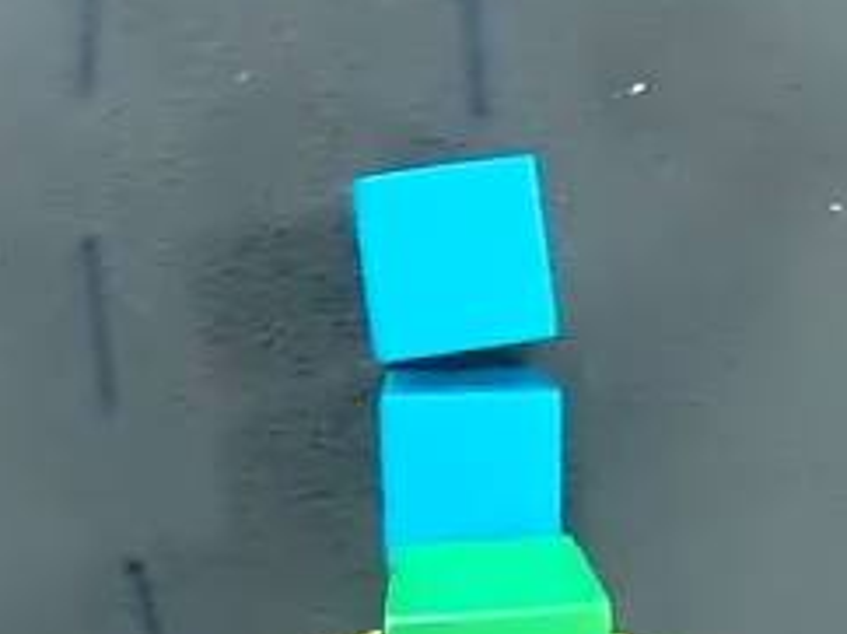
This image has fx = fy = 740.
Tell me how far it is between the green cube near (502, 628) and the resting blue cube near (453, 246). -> Around 58mm, point to point.
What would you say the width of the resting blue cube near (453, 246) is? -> About 30mm.
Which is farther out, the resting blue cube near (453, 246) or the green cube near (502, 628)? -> The resting blue cube is the farther one.
